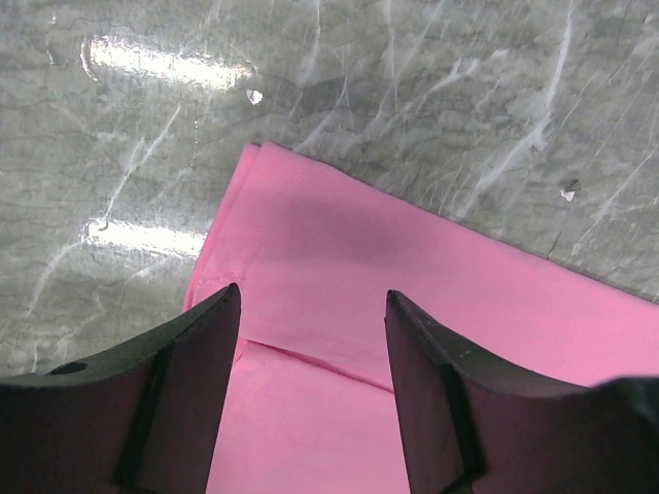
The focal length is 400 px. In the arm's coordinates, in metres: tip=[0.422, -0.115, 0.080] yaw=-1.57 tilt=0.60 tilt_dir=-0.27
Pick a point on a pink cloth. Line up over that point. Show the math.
Pink cloth: pixel (314, 244)
Spot straight below the gripper: (295, 247)
Gap right in the image ≈ 0.010 m
Gap up in the image ≈ 0.001 m
Image right, in the arm's axes = (cos(yaw), sin(yaw)) = (cos(-1.57), sin(-1.57)) = (0.001, -1.000)
Image up, in the arm's axes = (-sin(yaw), cos(yaw)) = (1.000, 0.001)
Move = gap right * image right + gap up * image up = 0.010 * (0.001, -1.000) + 0.001 * (1.000, 0.001) = (0.001, -0.010) m
Target = tip + move = (0.422, -0.115) + (0.001, -0.010) = (0.423, -0.125) m
Distance to move = sqrt(0.001^2 + (-0.010)^2) = 0.010 m
Lined up before the move (within 0.02 m)? 0.010 < 0.02, so yes
